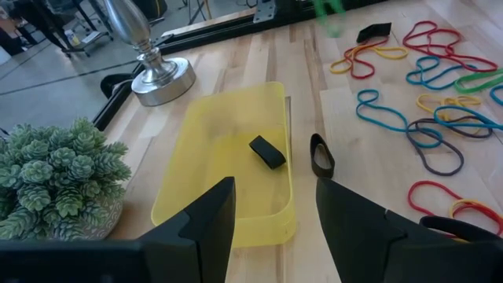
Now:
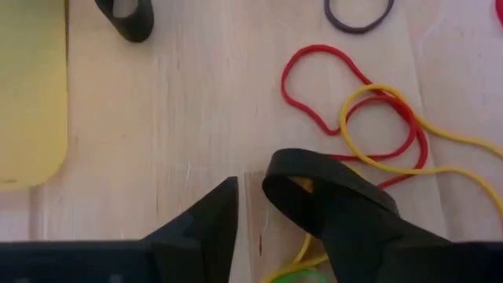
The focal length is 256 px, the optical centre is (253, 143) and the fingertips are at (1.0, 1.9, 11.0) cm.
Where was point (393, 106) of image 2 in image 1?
[480, 210]
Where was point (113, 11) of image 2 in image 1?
[319, 165]
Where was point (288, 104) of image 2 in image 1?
[414, 209]
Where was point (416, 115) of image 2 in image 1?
[499, 215]
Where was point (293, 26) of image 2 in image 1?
[408, 172]
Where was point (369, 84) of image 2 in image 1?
[461, 199]
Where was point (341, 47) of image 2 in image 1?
[439, 182]
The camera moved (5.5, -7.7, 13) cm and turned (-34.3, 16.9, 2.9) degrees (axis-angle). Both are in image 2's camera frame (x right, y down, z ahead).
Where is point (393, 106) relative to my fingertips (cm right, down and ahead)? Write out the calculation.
Match in image 1: (480, 210)
Lens distortion: small
Without the rotation = (480, 210) rotated by (34.3, -16.9, -2.9) degrees = (374, 44)
Shift in y = 44 − 106 = -62 px
Pixels from centre = 44 − 143 = -99 px
Depth = (focal length × move down − pixels from centre × move ahead) ÷ shift = (256 × (-7.7) − (-99) × 13) ÷ (-62) = (-1971.2 − (-1287)) ÷ (-62) = -684.2 ÷ (-62) = 11.0 cm
Right of the camera = (x − centre x) × depth ÷ focal length = (393 − 253) × 11.0 ÷ 256 = 6.0 cm
Down from the camera = (y − centre y) × depth ÷ focal length = (106 − 143) × 11.0 ÷ 256 = -1.6 cm
Offset = (right, down, depth) − fingertips = (6.0, -1.6, 11.0) − (1.0, 1.9, 11.0) = (5.0, -3.5, 0.0) cm
If I closed now, would that point be between the fingertips? no
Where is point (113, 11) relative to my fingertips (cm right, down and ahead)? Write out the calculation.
Match in image 1: (319, 165)
Lens distortion: small
Without the rotation = (319, 165) rotated by (34.3, -16.9, -2.9) degrees = (240, -2)
Shift in x = 240 − 113 = 127 px
Pixels from centre = 240 − 253 = -13 px
Depth = (focal length × move right − pixels from centre × move ahead) ÷ shift = (256 × 5.5 − (-13) × 13) ÷ 127 = (1408 − (-169)) ÷ 127 = 1577 ÷ 127 = 12.4 cm
Right of the camera ≈ -6.9 cm
Down from the camera ≈ -6.5 cm
Offset = (right, down, depth) − fingertips = (-6.9, -6.5, 12.4) − (1.0, 1.9, 11.0) = (-7.9, -8.4, 1.4) cm
If I closed now, would that point be between the fingertips? no
